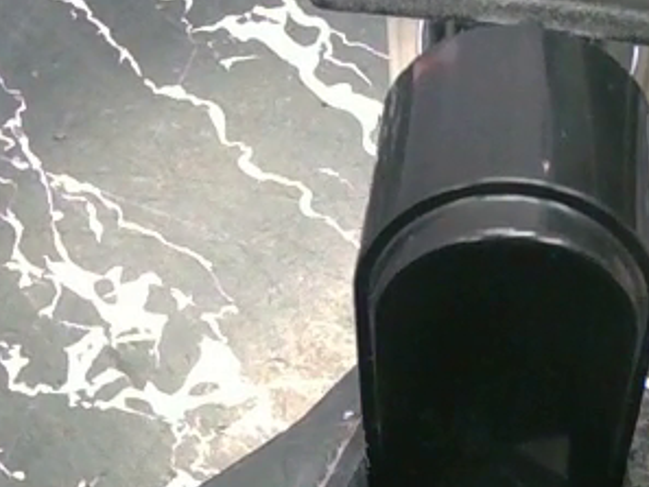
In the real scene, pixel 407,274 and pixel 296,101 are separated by 24.3 cm, point to point.
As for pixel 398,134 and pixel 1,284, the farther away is pixel 1,284.
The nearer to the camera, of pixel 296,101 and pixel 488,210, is pixel 488,210.
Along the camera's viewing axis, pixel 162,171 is 31.6 cm out.
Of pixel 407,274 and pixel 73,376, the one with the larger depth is pixel 73,376.
